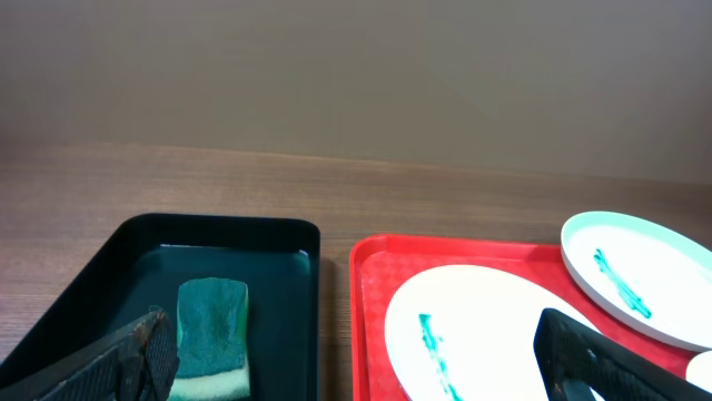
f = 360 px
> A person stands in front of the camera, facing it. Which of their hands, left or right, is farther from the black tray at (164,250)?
left
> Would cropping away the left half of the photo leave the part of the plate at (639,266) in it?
yes
